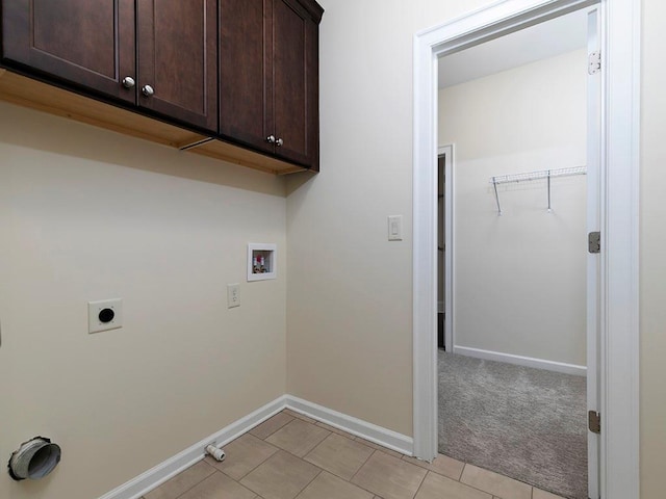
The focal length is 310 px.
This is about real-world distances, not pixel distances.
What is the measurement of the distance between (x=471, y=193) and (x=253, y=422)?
2.63m

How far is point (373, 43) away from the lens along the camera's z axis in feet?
5.47

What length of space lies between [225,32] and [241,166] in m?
0.62

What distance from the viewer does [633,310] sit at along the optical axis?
111 centimetres

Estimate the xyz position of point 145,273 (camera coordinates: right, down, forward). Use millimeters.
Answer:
(-793, 103, 1314)

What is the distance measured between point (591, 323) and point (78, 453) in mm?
2014

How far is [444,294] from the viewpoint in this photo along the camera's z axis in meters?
3.16

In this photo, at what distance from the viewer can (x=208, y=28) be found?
124 cm

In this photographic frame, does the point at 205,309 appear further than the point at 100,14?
Yes

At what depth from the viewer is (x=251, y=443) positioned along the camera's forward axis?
1625 millimetres

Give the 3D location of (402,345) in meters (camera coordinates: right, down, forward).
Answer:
(0.35, 0.49, 1.58)

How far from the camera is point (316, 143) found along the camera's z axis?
1840mm

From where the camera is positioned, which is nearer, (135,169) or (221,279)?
(135,169)

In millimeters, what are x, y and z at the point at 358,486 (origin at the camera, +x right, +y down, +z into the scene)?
(109, 1016, 1336)

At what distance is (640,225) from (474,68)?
2280 millimetres

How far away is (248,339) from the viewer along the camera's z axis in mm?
1770

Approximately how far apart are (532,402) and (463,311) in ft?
3.39

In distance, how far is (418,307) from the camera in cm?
151

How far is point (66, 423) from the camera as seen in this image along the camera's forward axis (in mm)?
1106

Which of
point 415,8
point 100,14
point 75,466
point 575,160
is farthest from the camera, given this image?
point 575,160

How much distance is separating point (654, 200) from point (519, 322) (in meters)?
1.93

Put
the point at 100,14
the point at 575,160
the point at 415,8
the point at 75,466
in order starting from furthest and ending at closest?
1. the point at 575,160
2. the point at 415,8
3. the point at 75,466
4. the point at 100,14

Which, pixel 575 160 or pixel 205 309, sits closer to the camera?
pixel 205 309
